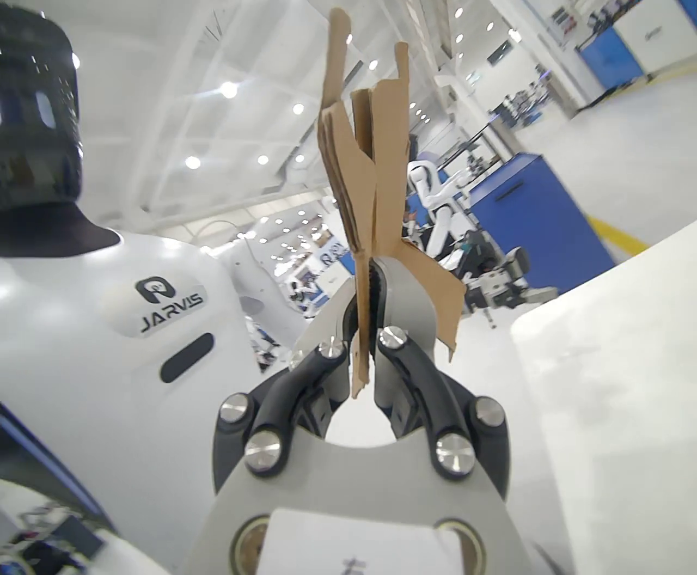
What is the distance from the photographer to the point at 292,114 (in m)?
5.441

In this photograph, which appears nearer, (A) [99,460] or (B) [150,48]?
(A) [99,460]

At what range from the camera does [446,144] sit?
20.880 feet

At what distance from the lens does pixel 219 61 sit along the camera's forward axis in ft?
11.064

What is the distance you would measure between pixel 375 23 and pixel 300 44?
157.4 cm

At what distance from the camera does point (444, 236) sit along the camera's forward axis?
2.667 meters

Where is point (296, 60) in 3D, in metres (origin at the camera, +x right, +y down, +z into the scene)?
(-1.002, -3.628, 4.302)

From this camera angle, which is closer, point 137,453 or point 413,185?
point 137,453

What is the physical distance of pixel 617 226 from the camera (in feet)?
5.926

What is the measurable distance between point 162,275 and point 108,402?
0.127 m

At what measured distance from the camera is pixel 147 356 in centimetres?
22.6

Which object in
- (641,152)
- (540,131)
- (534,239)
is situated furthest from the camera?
(540,131)

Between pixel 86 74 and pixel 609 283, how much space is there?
14.299ft

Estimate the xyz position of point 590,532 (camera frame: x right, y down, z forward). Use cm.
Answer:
(27.2, 30.2, 26.6)

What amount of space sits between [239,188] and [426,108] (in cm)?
498.3

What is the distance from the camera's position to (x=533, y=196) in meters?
1.267

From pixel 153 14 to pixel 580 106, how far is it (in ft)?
23.258

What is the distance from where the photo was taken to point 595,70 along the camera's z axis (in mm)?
4568

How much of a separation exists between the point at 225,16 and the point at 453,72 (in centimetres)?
510.2

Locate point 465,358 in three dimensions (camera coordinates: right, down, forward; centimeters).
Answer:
(74.3, 56.2, 173.9)

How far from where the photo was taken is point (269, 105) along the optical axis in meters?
4.768

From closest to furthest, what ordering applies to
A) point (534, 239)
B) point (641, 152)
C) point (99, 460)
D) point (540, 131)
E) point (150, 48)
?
point (99, 460) → point (534, 239) → point (641, 152) → point (150, 48) → point (540, 131)

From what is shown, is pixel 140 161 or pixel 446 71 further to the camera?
pixel 446 71
